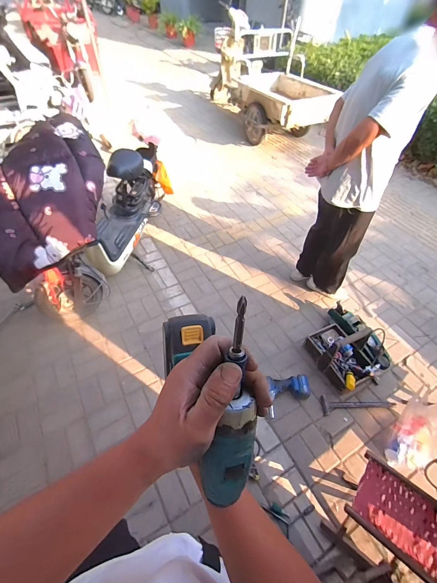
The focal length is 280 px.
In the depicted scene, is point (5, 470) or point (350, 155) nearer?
point (350, 155)

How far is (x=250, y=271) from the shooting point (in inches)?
80.05

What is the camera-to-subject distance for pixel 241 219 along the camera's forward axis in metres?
2.370

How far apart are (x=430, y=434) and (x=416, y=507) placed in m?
0.330

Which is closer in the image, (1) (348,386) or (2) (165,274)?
(1) (348,386)

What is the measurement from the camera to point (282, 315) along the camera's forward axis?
5.960 ft

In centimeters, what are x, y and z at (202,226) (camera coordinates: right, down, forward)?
(-13.6, -54.1, 234.6)

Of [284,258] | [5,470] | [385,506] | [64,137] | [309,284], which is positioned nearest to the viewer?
[385,506]

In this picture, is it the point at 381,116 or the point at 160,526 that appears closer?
the point at 381,116

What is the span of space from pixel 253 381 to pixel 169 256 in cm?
192.2

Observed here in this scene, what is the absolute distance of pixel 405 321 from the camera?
5.627ft

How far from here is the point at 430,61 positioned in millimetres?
939

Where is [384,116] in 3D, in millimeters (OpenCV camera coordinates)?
(587, -618, 1003)

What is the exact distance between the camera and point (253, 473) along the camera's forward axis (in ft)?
4.131

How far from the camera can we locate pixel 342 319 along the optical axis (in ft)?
5.402

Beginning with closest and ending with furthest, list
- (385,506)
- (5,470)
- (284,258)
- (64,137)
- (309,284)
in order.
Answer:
(385,506), (64,137), (5,470), (309,284), (284,258)

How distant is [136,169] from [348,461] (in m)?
1.901

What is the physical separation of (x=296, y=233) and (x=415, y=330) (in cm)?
104.5

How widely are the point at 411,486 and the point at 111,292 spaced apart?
5.711 ft

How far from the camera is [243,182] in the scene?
272.3cm

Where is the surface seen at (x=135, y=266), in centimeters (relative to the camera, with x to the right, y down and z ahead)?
(-58.0, -17.8, 198.6)

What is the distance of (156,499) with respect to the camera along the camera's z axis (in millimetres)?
1196

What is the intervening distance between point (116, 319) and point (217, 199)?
56.68 inches
